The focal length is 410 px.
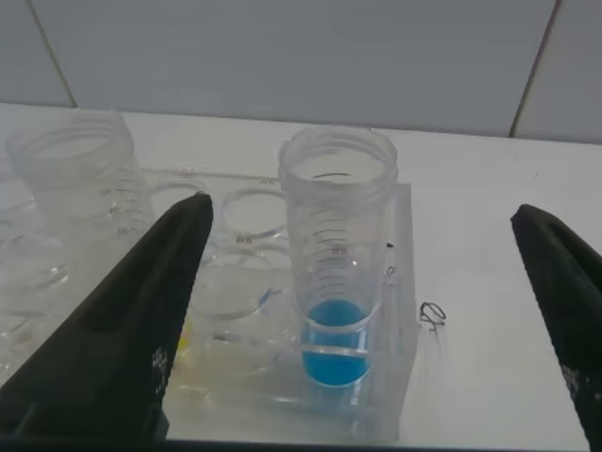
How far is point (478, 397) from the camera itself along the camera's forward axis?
0.176 meters

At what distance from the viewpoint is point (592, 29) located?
27.1 cm

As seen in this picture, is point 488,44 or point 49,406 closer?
point 49,406

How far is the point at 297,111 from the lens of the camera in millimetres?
357

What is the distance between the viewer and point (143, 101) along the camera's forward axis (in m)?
0.378

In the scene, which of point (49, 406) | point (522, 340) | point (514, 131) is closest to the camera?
point (49, 406)

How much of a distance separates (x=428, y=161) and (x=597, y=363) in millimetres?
254

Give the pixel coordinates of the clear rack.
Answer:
[33, 299]

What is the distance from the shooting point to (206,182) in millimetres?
305

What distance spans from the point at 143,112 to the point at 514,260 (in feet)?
1.102

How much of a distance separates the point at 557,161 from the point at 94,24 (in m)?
0.387

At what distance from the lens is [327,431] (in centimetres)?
16.9

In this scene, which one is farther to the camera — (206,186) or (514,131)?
(514,131)

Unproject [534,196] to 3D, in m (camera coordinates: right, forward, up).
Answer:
(0.167, 0.279, 0.021)

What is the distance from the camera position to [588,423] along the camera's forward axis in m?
0.080

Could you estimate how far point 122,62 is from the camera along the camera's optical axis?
35.6 cm

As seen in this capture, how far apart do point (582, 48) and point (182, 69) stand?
0.311 metres

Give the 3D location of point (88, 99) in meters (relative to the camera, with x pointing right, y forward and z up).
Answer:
(-0.195, 0.388, 0.116)
